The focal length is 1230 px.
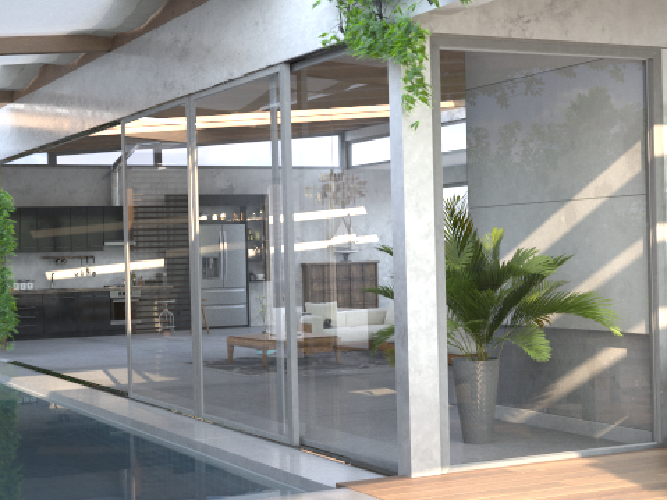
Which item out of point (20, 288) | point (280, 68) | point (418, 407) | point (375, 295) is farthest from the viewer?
point (20, 288)

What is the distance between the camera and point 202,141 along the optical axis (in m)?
10.2

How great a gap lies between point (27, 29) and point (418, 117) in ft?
16.7

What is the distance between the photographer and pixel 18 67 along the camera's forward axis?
14452mm

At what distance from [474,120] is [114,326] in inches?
586

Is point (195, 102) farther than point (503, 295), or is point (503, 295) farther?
point (195, 102)

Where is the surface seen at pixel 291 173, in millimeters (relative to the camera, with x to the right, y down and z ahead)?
(-299, -544, 8783)

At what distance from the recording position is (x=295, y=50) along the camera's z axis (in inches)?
337

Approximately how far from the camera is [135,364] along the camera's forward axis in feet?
38.7

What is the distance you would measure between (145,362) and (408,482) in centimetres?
488

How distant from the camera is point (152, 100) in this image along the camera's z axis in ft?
36.6

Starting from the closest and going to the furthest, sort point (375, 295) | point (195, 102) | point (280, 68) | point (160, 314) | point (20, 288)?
point (375, 295), point (280, 68), point (195, 102), point (160, 314), point (20, 288)

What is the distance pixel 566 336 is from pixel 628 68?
5.98 ft

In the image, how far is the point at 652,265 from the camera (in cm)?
831

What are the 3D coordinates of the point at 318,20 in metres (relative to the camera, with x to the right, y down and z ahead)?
(-0.10, -1.53, 8.26)

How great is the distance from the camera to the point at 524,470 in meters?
7.53

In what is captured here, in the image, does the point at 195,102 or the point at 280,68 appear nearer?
the point at 280,68

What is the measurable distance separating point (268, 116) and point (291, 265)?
3.71 feet

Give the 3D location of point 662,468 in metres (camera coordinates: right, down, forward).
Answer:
(1.97, 1.31, 7.49)

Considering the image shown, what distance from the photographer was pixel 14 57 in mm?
12870

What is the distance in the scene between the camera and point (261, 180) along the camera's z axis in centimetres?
916

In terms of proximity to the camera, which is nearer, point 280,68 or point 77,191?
point 280,68

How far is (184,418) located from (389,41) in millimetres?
4485
